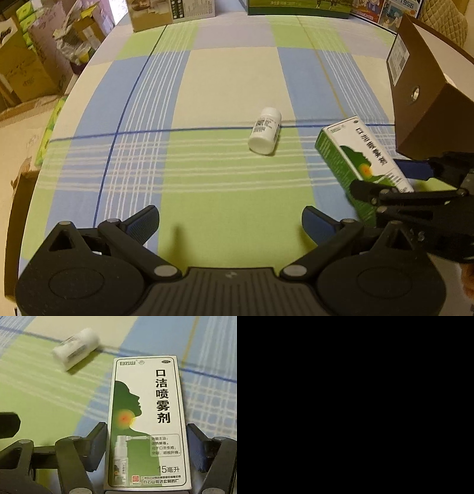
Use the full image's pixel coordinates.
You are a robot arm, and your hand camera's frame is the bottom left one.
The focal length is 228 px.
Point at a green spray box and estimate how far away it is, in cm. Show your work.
Position in the image: (147, 415)
Endpoints: (107, 424), (185, 422)
Size in the image = sqrt((185 - 107)^2 + (424 - 422)^2) = 78 px
Actual size: about 4.8 cm
Depth = focal length * actual size / size in the image = 228 * 4.8 / 78 = 14.0 cm
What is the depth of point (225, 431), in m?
0.180
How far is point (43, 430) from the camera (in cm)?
18.6
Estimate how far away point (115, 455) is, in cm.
12.6
